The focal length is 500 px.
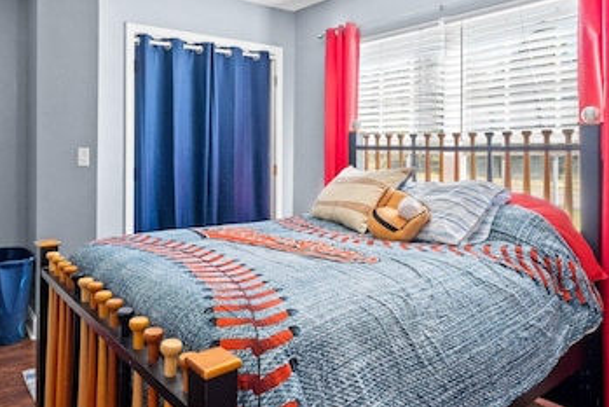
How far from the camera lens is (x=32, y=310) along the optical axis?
3299 millimetres

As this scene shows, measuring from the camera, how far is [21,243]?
3.43m

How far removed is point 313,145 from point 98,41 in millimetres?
1714

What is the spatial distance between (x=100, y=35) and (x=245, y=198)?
60.8 inches

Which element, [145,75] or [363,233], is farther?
[145,75]

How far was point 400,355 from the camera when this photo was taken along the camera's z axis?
1.42 m

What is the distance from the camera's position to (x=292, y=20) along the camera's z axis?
156 inches

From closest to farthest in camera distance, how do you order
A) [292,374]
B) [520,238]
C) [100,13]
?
[292,374], [520,238], [100,13]

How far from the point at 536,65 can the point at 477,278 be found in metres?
1.33

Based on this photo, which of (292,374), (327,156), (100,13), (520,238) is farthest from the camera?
(327,156)

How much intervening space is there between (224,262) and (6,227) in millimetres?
2419

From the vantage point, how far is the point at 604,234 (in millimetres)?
2254

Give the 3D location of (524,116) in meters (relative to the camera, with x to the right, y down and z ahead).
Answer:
(1.11, -0.46, 2.62)

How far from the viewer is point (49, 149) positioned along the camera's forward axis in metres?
3.08

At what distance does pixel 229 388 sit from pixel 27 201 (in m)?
2.96

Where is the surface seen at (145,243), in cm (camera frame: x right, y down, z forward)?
(-64, 16, 201)

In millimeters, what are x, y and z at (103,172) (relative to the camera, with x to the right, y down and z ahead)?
(-1295, -207, 3135)

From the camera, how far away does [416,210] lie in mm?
2315

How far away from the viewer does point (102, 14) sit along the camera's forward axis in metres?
3.00

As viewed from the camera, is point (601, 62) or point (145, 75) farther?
point (145, 75)

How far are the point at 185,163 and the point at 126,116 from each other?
1.71 ft

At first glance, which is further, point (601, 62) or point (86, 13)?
point (86, 13)

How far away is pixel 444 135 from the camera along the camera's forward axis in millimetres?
3005
